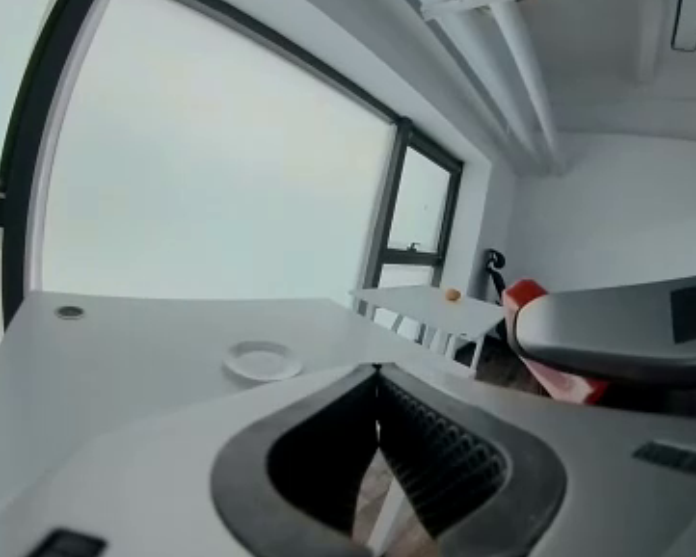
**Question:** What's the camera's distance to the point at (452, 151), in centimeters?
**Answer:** 195.0 centimeters, roughly.

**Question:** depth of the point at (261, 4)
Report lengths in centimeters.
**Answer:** Close to 73.4 centimeters.

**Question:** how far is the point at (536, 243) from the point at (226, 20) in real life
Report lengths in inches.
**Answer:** Estimated: 118.8 inches.

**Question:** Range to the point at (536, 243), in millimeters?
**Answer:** Looks like 2550 millimeters.

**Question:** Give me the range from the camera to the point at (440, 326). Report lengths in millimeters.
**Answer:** About 1076 millimeters.

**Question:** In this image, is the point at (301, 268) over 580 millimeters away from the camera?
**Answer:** Yes.

